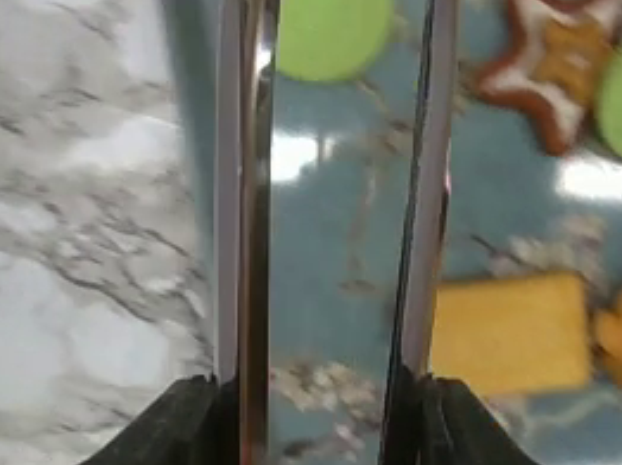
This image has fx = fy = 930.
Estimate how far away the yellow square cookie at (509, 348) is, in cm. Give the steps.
Actual size ≈ 3.5 cm
Edges: (504, 280), (513, 395)
Size in the image = sqrt((513 - 504)^2 + (395 - 280)^2) = 115 px
Depth = focal length * actual size / size in the image = 930 * 3.5 / 115 = 28.3 cm
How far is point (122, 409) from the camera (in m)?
0.291
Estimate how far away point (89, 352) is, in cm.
28.8
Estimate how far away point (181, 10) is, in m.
0.266
